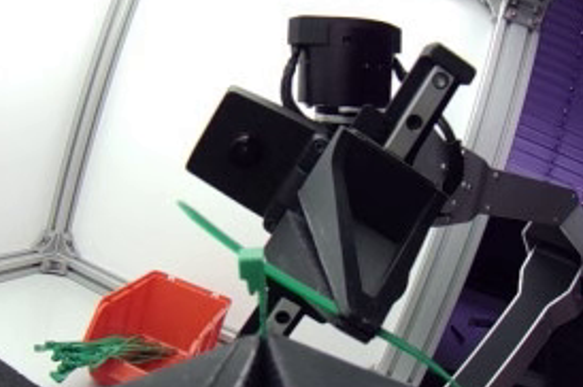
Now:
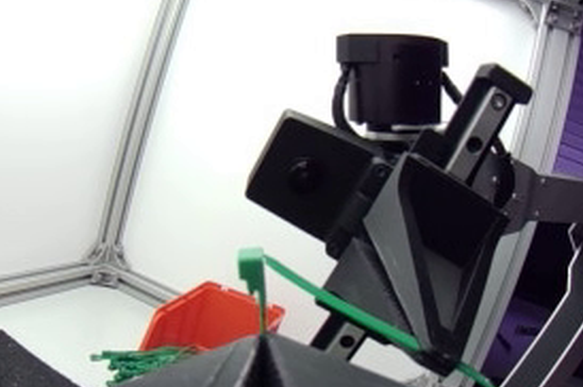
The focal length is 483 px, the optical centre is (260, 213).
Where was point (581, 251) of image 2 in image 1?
[535, 254]
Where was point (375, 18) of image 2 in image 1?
[330, 5]
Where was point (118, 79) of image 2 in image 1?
[69, 65]
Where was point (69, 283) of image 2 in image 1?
[16, 272]
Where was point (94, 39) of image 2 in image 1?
[46, 24]
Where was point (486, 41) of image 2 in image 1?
[442, 34]
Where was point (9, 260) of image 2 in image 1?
out of view
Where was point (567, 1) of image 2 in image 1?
out of view
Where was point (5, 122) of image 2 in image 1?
out of view
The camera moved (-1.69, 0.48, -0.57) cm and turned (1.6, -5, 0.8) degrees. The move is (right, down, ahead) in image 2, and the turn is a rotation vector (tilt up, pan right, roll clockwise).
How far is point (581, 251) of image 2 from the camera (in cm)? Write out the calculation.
Same point in image 1: (535, 254)
Lens distortion: too large to triangulate
Estimated depth ≈ 39.8 cm
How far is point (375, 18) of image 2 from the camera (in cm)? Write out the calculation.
Same point in image 1: (330, 5)
Lens distortion: too large to triangulate
Estimated depth ≈ 79.4 cm
